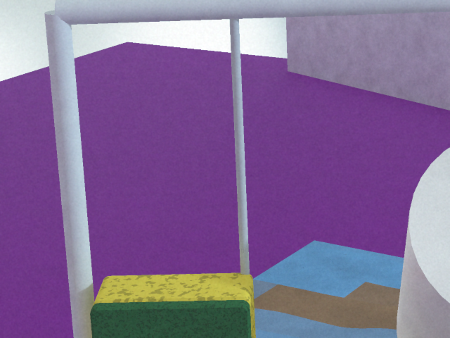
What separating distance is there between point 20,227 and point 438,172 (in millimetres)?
3545

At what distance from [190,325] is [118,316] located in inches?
1.15

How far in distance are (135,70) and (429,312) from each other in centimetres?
557.5

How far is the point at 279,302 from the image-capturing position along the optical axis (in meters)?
1.067

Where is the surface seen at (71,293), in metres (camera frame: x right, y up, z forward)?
(-0.065, -0.053, 0.521)

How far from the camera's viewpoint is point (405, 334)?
1.757 feet

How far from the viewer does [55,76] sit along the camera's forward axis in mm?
490

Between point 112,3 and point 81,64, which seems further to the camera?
point 81,64

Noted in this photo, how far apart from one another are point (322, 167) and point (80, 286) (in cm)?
389.6

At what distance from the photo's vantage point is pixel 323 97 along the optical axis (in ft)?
17.513

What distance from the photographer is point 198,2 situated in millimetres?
479

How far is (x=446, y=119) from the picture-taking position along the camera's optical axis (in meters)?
4.922

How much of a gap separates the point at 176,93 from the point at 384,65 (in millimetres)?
943

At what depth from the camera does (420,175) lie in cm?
425.9

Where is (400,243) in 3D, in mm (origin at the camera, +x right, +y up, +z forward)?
(522, -221, 3663)

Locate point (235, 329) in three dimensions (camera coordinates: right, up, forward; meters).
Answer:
(0.004, -0.064, 0.489)

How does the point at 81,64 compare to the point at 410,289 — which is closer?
the point at 410,289

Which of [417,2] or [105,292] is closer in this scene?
[417,2]

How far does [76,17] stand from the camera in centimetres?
48.3

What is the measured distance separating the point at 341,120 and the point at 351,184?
0.813 meters

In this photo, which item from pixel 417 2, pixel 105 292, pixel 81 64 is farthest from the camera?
pixel 81 64

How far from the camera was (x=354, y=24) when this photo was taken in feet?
17.709

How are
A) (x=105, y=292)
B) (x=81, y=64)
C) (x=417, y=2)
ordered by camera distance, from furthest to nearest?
1. (x=81, y=64)
2. (x=105, y=292)
3. (x=417, y=2)
